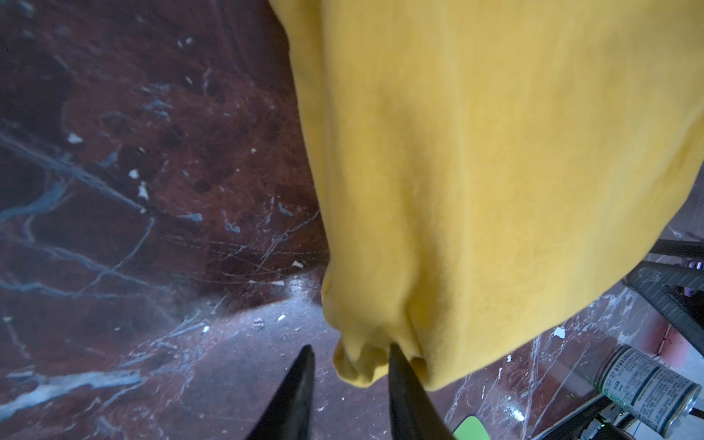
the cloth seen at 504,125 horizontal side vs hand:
Right
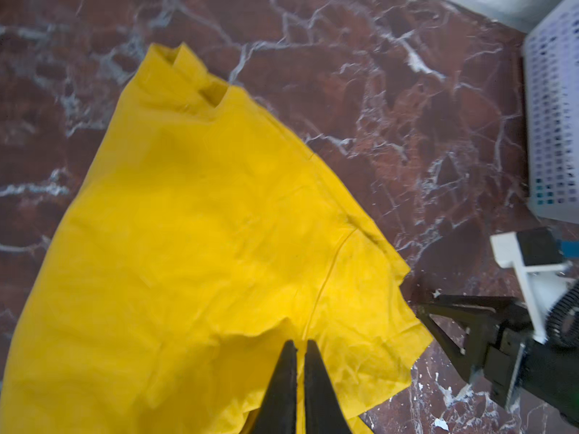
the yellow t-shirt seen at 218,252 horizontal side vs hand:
Left
